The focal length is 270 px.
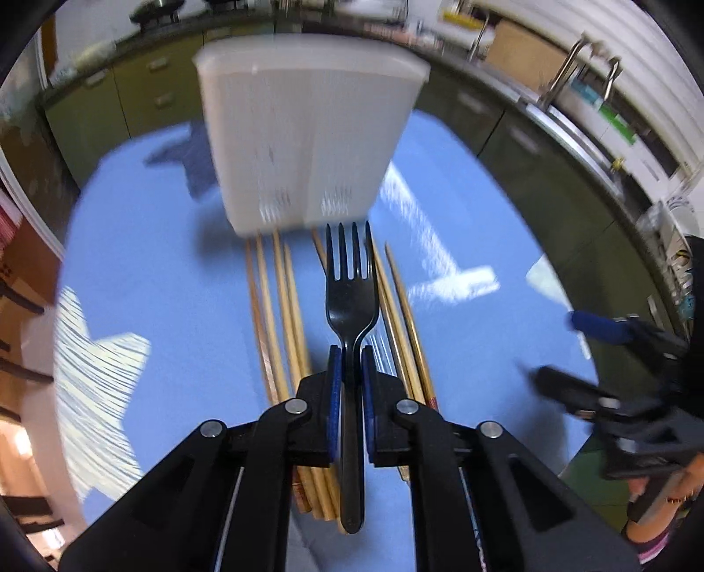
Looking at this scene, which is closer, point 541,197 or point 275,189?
point 275,189

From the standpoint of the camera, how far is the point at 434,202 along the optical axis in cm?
30.2

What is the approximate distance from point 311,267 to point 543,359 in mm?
260

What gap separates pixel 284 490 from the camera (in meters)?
0.049

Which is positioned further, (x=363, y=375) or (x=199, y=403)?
(x=199, y=403)

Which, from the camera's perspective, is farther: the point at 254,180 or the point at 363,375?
the point at 254,180

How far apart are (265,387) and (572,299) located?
86.1 cm

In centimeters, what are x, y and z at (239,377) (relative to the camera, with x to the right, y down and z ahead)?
(-7.9, 6.4, 17.6)

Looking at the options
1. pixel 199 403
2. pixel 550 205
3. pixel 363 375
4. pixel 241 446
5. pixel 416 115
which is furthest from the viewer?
pixel 550 205

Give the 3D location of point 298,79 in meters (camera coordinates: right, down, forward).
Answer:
(-0.028, -0.114, 0.114)

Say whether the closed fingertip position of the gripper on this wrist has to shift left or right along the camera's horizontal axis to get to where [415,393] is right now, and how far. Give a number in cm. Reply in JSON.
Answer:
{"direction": "right", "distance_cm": 5.0}

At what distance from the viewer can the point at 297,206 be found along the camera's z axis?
0.713ft

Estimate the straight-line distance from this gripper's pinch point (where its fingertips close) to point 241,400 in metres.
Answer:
0.096

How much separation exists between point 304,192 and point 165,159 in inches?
9.12

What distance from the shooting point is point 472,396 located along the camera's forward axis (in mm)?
200

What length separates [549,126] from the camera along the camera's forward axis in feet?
1.510

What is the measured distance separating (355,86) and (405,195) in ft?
0.594

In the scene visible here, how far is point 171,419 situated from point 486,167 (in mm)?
871

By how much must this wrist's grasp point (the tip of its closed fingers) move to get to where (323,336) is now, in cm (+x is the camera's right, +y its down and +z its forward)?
(-2.0, 0.2, 7.2)

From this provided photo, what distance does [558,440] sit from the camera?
18.9cm

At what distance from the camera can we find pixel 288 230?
242 millimetres

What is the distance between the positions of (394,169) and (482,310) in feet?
0.662

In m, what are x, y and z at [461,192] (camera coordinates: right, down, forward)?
(0.149, -0.127, 0.325)

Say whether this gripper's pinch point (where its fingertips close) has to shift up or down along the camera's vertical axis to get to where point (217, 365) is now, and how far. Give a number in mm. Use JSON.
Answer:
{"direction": "down", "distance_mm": 22}

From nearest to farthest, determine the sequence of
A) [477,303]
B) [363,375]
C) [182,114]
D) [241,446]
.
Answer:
[241,446]
[363,375]
[477,303]
[182,114]

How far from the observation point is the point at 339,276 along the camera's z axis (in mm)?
142

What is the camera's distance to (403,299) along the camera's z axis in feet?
0.758
